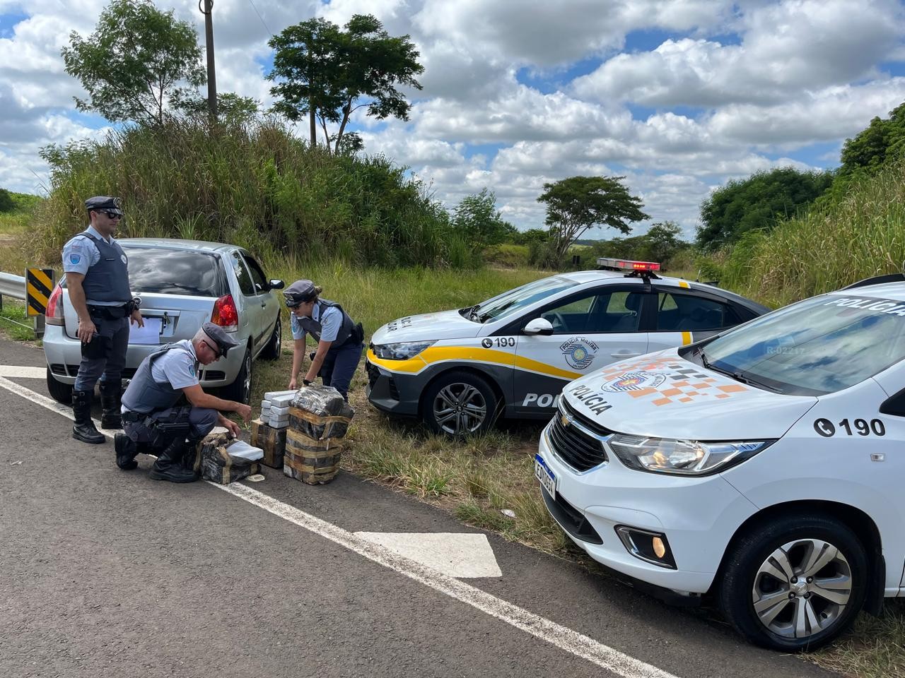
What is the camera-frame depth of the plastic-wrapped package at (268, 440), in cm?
525.8
